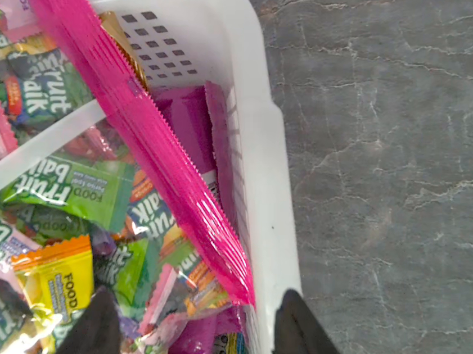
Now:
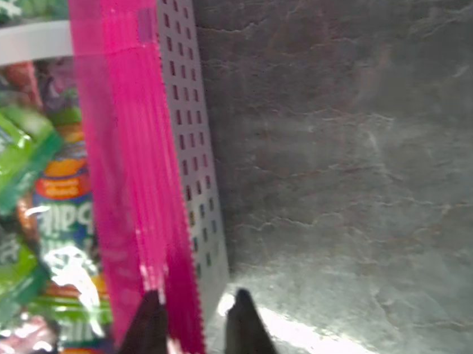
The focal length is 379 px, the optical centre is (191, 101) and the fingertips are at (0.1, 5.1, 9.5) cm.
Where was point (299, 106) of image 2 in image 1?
[318, 243]
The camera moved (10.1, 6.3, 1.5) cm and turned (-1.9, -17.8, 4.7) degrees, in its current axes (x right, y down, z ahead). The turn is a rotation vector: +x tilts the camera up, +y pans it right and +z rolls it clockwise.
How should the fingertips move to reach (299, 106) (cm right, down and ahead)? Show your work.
Match in image 1: (318, 243)
Lens distortion: small
Without the rotation = (318, 243) rotated by (1.9, 17.8, -4.7) degrees = (480, 235)
Shift in x = 480 - 299 = 181 px
Pixels from centre = 480 - 191 = 289 px
Depth = (focal length · move right - pixels from centre · move ahead) / shift = (379 · 10.1 - 289 · 1.5) / 181 = (3827.9 - 433.5) / 181 = 3394.4 / 181 = 18.8 cm
Right of the camera = (x - centre x) · depth / focal length = (299 - 191) · 18.8 / 379 = 5.4 cm
Down from the camera = (y - centre y) · depth / focal length = (106 - 101) · 18.8 / 379 = 0.2 cm
Offset = (right, down, depth) - fingertips = (5.4, 0.2, 18.8) - (0.1, 5.1, 9.5) = (5.3, -4.9, 9.3) cm
Would closing now pinch that exact spot? no
